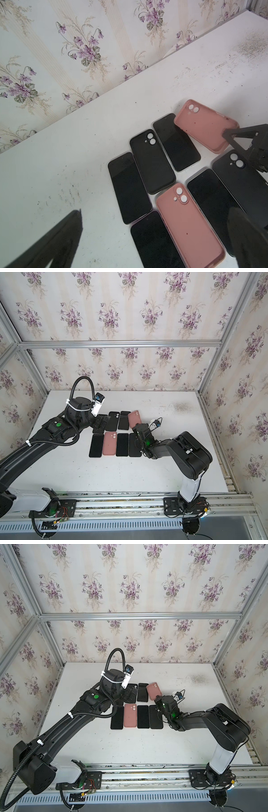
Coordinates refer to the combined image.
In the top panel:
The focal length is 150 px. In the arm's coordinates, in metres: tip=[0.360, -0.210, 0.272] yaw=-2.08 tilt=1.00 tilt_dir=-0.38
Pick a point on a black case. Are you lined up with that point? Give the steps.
Black case: at (248, 188)
Where the gripper would land if lowered straight down: (178, 223)
Error right in the picture ≈ 0.156 m
Error up in the picture ≈ 0.059 m
Picture right, in the arm's axes = (cos(yaw), sin(yaw)) = (cos(-2.08), sin(-2.08)) = (-0.487, -0.873)
Picture up, in the arm's axes = (-sin(yaw), cos(yaw)) = (0.873, -0.487)
Move = error right × picture right + error up × picture up = 0.156 × (-0.487, -0.873) + 0.059 × (0.873, -0.487) = (-0.024, -0.165) m
New position = tip + move = (0.360, -0.210) + (-0.024, -0.165) = (0.336, -0.375) m
Length of the move = √((-0.024)² + (-0.165)²) = 0.167 m
Lined up (within 0.02 m)? 0.167 ≥ 0.02, so no
